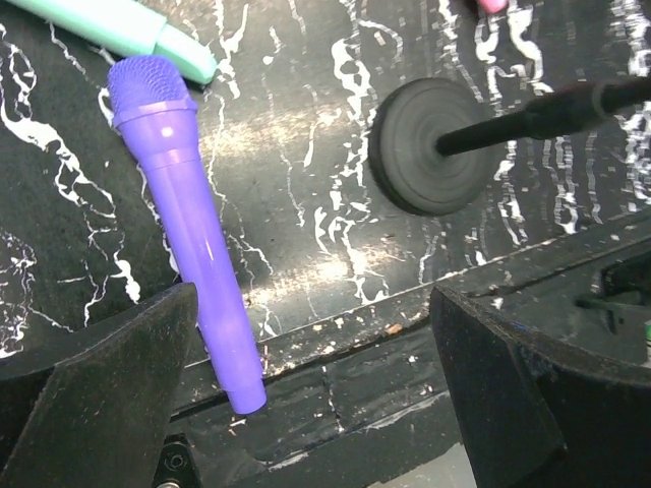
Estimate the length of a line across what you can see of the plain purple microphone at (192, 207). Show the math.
Real size ~ 21.2 cm
Endpoints: (131, 57), (262, 376)
Apparent size = sqrt((262 - 131)**2 + (376 - 57)**2) = 345 px
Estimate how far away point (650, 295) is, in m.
0.40
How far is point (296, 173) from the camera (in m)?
0.29
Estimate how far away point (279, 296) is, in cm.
29.8
